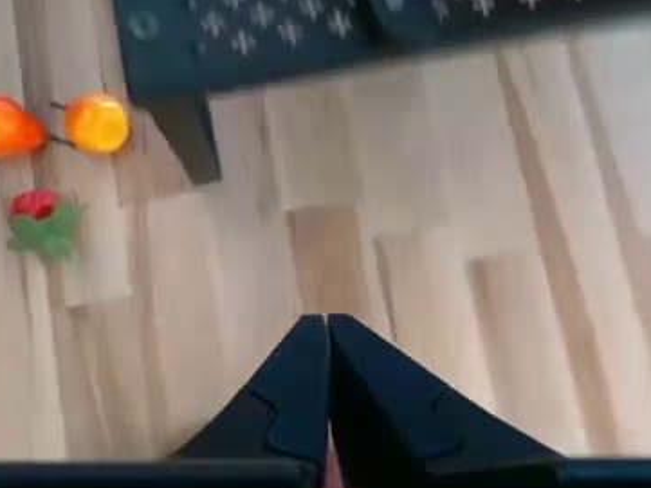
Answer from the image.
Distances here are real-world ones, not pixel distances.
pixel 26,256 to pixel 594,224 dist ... 310 mm.
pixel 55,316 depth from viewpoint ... 300 mm.
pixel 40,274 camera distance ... 302 mm.
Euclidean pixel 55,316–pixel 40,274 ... 24 mm.
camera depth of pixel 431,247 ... 325 mm.
